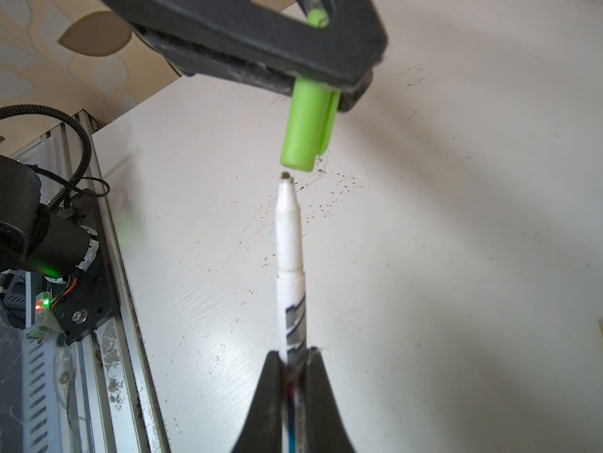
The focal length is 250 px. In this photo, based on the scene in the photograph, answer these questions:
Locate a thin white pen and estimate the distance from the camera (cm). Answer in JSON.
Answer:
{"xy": [290, 242], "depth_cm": 8.0}

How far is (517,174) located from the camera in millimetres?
264

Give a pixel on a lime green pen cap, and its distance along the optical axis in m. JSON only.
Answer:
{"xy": [306, 125], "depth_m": 0.074}

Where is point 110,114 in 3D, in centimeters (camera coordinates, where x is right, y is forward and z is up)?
(-39.3, 49.9, 21.5)

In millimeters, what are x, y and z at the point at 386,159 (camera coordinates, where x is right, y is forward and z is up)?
(99, 300, 74)

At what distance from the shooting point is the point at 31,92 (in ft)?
1.363

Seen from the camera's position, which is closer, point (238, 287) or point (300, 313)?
point (300, 313)

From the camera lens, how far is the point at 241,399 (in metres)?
0.226

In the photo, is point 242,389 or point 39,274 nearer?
point 242,389

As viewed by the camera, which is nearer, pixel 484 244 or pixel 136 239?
pixel 484 244

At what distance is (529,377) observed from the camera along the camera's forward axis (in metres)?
0.199

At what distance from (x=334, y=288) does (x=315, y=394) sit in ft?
0.604

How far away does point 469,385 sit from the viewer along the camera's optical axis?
8.00 inches

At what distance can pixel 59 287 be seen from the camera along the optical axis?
0.959 feet

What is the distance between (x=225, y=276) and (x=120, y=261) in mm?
148

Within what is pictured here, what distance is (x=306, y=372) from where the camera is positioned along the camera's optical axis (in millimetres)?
79

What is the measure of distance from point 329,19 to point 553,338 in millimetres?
268

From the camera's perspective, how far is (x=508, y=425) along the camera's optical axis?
190 mm

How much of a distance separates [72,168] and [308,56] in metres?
0.509
